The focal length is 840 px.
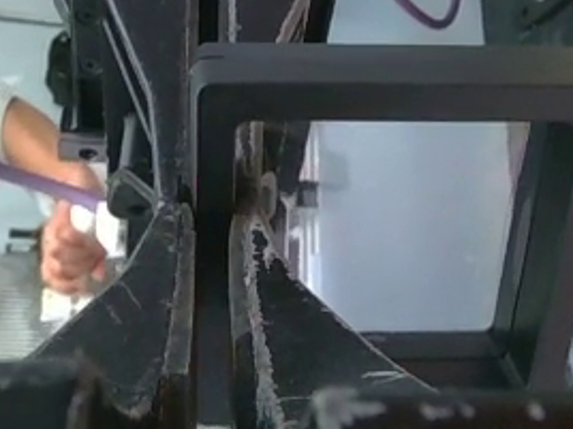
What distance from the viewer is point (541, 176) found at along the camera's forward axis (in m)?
0.146

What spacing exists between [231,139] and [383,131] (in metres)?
0.635

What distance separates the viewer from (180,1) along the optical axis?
18.3 cm

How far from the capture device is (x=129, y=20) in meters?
0.179

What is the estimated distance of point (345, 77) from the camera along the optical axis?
0.411ft

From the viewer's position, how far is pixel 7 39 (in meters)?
2.782

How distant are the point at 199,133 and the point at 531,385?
96mm

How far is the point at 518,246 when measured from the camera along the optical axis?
0.157 m

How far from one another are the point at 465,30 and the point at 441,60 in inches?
19.40

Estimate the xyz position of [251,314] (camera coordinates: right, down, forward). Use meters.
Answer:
(-0.004, 0.011, 0.093)

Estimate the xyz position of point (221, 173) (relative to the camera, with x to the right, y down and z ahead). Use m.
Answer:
(-0.010, -0.006, 0.130)

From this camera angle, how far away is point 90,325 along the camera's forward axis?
0.292 feet

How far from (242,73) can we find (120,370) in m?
0.060

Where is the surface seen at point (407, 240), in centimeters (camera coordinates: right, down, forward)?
(9.5, 1.9, 68.8)

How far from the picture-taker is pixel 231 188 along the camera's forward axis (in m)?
0.132

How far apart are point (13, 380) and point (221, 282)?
4.08 inches

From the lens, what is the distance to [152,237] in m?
0.121
